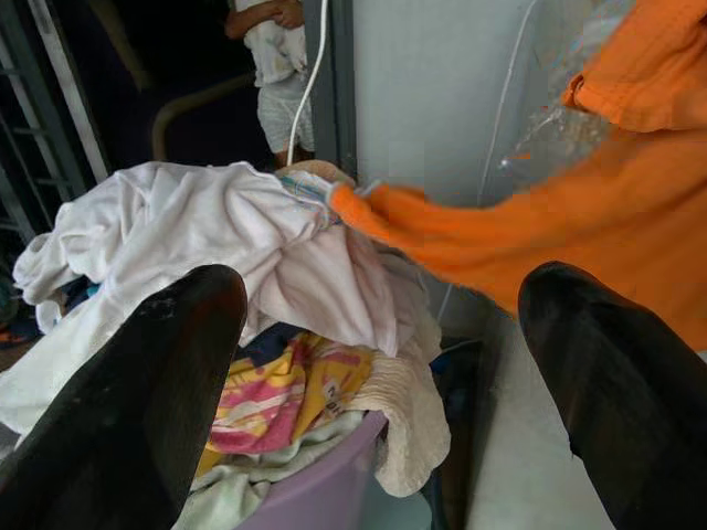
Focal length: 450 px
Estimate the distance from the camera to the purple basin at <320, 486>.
From the lens, the purple basin at <320, 486> is about 32.7 centimeters away.
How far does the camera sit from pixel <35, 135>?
The distance from the camera to pixel <35, 135> is 120.7 centimeters.
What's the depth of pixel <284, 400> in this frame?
Seen from the camera, pixel <284, 400> lies at a depth of 32.6 centimeters.
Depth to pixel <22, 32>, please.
From the lens, pixel <22, 32> is about 101.1 centimeters away.
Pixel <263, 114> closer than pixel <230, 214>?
no
